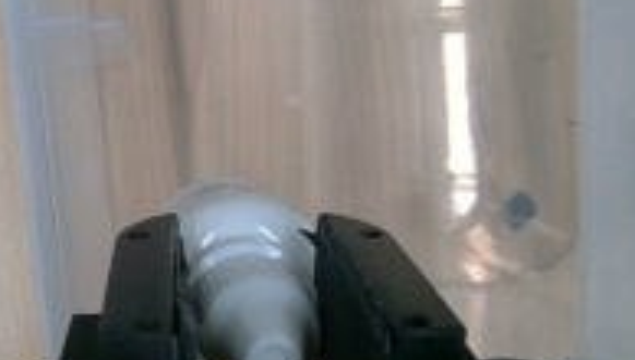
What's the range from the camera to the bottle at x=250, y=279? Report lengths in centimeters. Estimated at 9.3 cm.
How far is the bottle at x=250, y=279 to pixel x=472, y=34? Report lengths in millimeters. They're about 194 mm apart.
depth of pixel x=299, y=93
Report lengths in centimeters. 25.4 cm, roughly.
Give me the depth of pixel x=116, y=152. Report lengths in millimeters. Looks like 243 mm.
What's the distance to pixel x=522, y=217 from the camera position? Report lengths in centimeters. Roughly 27.6 cm.
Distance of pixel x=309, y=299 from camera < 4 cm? no
